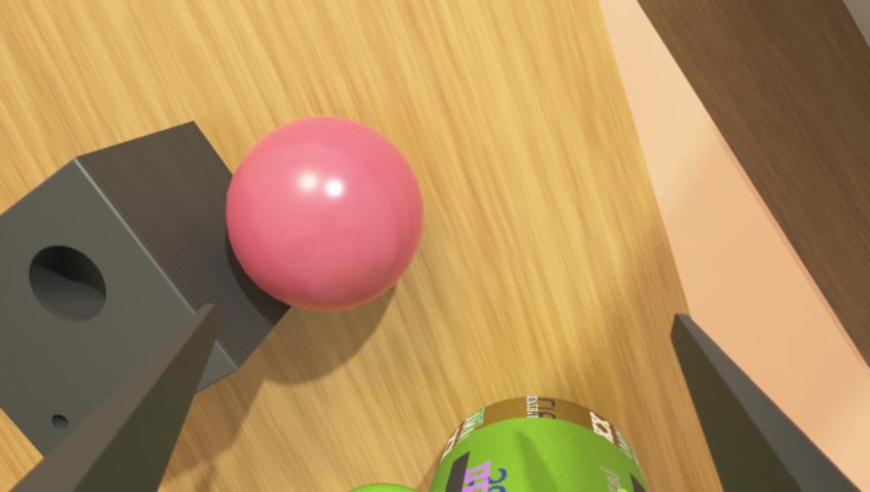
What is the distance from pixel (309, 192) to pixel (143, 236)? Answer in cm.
5 centimetres.
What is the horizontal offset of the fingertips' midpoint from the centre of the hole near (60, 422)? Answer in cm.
13 centimetres.
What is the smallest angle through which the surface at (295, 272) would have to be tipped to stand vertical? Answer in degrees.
74°.
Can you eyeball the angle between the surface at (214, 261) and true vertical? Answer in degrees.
0°.
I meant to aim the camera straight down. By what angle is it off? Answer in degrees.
21°.
